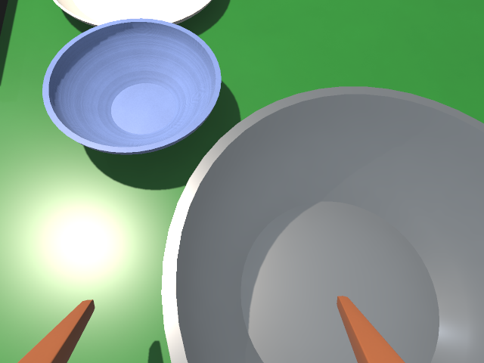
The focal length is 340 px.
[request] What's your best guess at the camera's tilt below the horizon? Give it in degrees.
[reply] 64
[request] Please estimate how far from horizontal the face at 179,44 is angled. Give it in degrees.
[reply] 54
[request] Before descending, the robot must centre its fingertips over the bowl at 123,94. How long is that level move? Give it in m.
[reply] 0.139
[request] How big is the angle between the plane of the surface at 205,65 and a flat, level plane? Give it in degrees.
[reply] 58
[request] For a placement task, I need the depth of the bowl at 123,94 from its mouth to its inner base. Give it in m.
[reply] 0.028
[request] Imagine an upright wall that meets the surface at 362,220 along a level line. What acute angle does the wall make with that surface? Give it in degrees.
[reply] 90
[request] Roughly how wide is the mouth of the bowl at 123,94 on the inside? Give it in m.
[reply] 0.097
